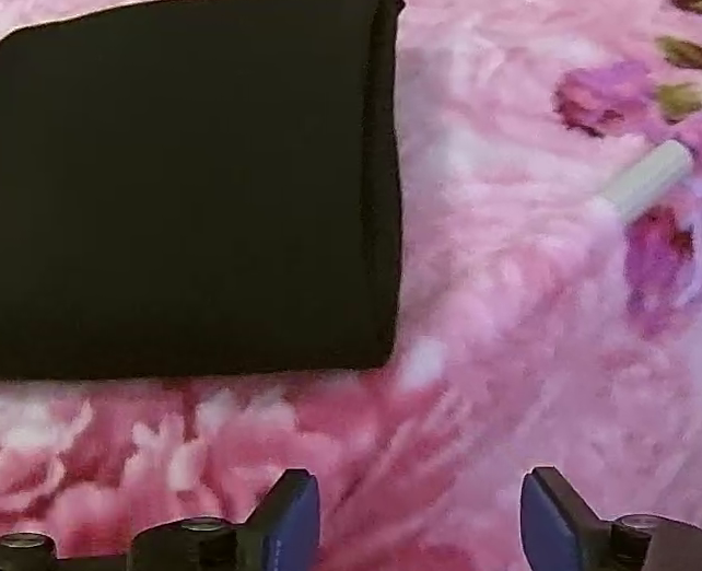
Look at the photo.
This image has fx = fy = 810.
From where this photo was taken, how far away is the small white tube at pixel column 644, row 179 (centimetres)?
32.6

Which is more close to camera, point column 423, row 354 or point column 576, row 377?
point column 423, row 354

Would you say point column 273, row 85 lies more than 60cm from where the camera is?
no

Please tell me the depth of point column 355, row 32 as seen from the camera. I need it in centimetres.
34.9

